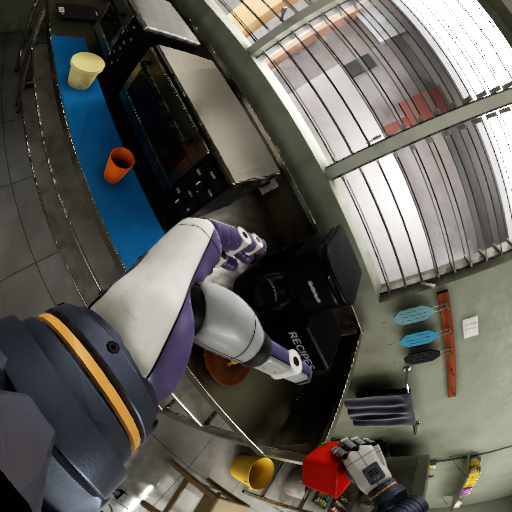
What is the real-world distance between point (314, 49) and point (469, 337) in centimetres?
438.5

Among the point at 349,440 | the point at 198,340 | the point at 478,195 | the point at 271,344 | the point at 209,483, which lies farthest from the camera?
the point at 478,195

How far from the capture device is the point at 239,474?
119.6 cm

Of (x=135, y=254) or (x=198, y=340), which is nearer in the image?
(x=198, y=340)

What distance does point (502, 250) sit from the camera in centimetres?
60.4

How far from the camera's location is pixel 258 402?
635 millimetres

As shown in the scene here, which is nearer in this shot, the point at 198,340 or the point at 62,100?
the point at 198,340

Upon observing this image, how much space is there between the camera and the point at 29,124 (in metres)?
0.771

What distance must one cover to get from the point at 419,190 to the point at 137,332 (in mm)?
4145

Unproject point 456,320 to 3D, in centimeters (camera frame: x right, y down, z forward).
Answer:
(83.9, 27.0, 74.1)

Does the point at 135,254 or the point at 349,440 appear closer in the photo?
the point at 349,440

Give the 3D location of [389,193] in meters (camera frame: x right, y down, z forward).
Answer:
(1.461, -0.684, 2.308)

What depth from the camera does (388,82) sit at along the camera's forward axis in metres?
2.641

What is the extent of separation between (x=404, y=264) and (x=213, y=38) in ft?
9.297

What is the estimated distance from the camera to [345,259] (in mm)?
620

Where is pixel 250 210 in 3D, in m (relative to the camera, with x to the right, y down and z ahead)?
(-0.021, -0.173, 0.905)

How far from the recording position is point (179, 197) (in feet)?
1.721

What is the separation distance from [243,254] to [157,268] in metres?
0.135

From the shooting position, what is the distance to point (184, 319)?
8.3 cm

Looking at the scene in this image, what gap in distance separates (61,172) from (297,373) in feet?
3.206

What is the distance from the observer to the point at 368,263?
927 millimetres

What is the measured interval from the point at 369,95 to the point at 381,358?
3.727 meters

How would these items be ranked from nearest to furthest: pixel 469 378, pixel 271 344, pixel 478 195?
pixel 271 344
pixel 469 378
pixel 478 195
